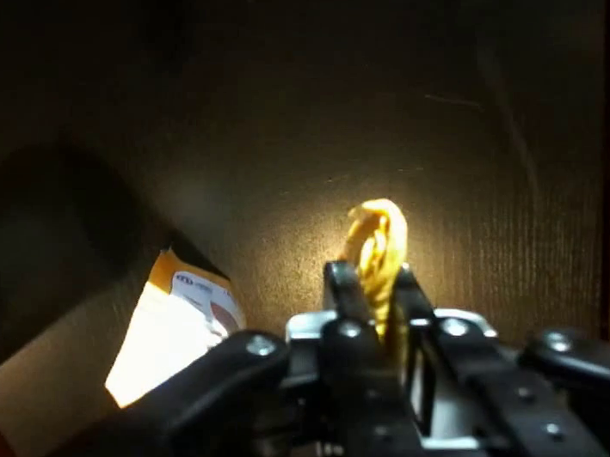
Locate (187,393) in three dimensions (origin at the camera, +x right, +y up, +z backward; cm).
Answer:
(-2.0, -2.8, -10.4)

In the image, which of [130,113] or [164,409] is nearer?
[164,409]

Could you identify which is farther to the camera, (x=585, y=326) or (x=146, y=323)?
(x=585, y=326)

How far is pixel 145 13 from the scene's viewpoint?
0.377 meters

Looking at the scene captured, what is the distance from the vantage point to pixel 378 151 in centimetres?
42.3

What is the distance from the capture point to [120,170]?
0.401m

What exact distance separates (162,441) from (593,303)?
0.452 metres

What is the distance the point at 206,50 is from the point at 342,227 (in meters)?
0.148

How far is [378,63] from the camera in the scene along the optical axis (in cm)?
40.6

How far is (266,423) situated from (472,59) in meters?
0.347

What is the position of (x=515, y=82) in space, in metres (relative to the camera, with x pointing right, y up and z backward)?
(0.136, 0.096, -0.423)

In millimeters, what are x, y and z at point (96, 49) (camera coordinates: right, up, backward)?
(-128, 110, -379)

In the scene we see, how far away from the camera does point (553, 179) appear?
0.447m

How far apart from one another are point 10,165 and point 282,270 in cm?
19.2

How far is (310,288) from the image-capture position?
44.4 centimetres

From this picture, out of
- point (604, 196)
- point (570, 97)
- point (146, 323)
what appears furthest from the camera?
point (604, 196)

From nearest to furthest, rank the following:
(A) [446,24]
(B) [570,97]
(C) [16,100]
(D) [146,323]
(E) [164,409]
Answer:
(E) [164,409]
(D) [146,323]
(C) [16,100]
(A) [446,24]
(B) [570,97]

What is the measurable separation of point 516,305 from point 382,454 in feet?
1.355

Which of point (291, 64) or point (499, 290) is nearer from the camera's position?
point (291, 64)

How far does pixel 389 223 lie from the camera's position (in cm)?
16.8

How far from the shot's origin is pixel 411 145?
425 mm

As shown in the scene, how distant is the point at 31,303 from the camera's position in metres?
0.418

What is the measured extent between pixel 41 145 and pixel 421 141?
0.809 feet
